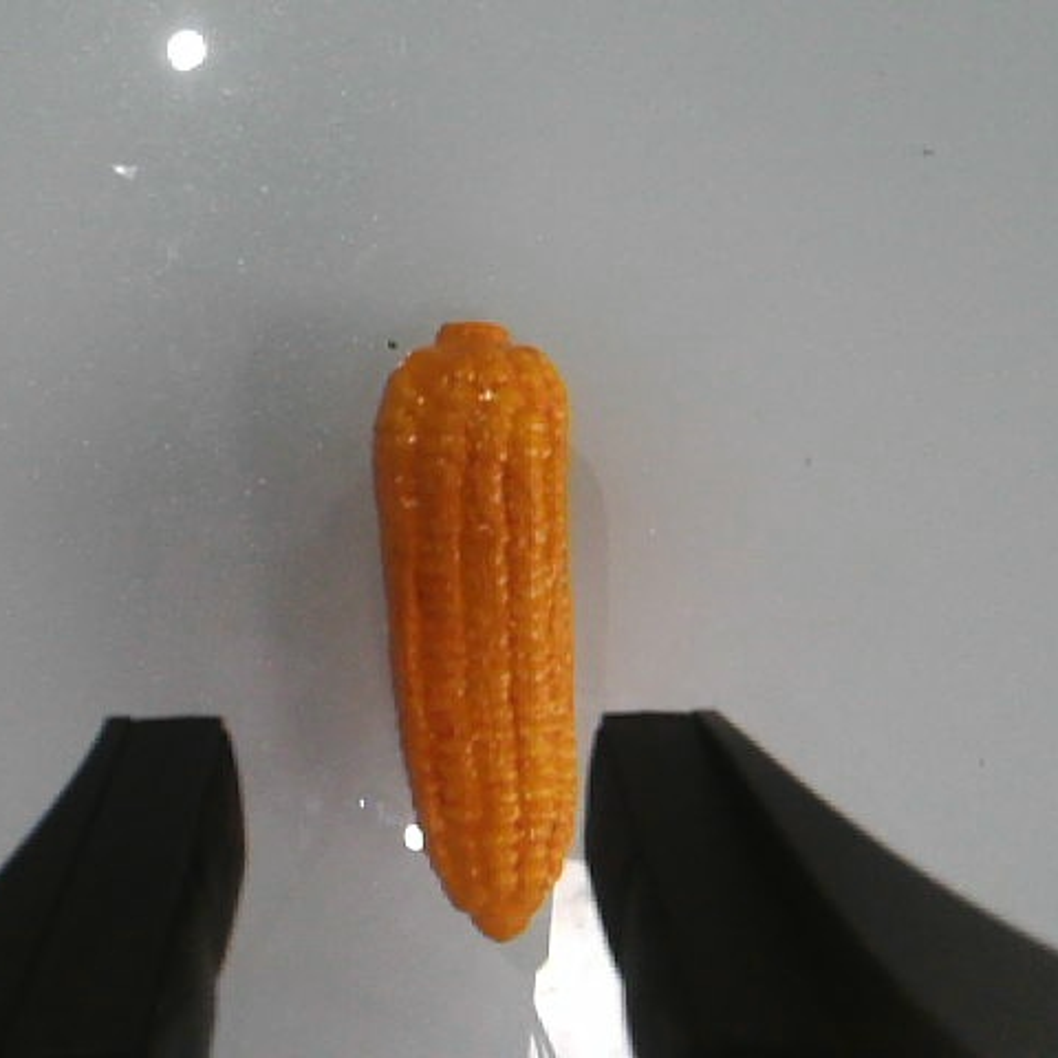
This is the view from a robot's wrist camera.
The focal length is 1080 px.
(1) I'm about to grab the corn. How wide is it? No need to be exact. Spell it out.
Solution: four centimetres
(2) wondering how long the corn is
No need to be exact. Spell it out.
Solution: fourteen centimetres
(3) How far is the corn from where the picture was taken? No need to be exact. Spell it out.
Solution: twenty-four centimetres
